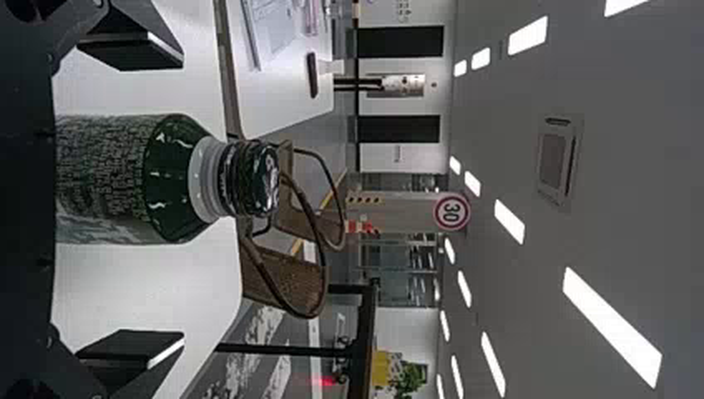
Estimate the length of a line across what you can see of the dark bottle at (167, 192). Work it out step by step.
Real size: about 6.2 cm
Edges: (167, 115), (167, 243)
Apparent size = 243 - 115 = 128 px
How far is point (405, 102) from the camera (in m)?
8.223
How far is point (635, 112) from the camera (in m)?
2.511
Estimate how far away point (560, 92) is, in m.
3.550
